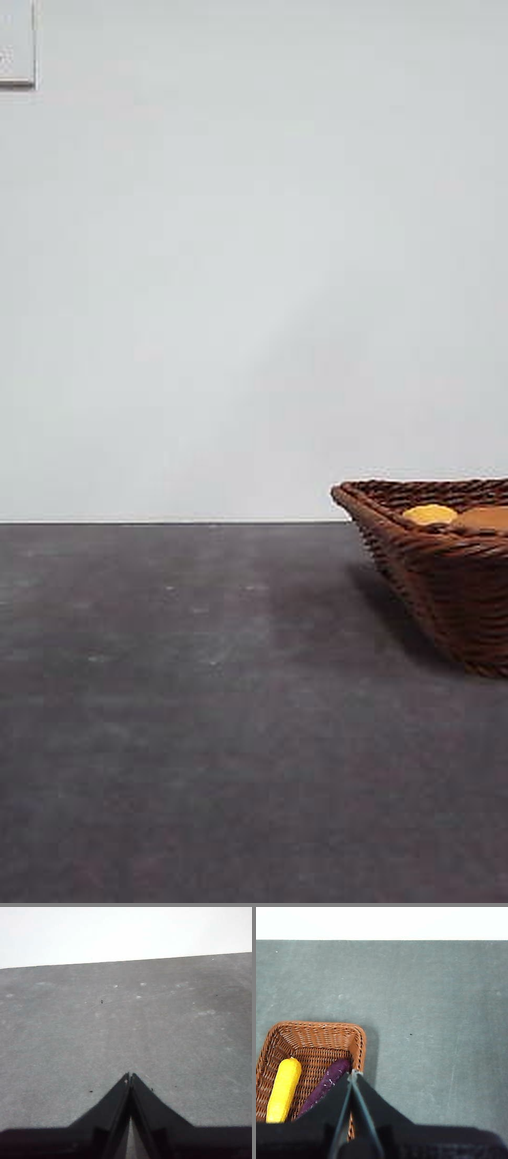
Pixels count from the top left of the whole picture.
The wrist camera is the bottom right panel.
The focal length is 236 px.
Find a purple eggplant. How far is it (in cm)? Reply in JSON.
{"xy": [324, 1085], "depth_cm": 41.2}
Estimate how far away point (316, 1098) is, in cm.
40.6
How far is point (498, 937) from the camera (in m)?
0.579
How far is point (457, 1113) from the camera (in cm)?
42.2
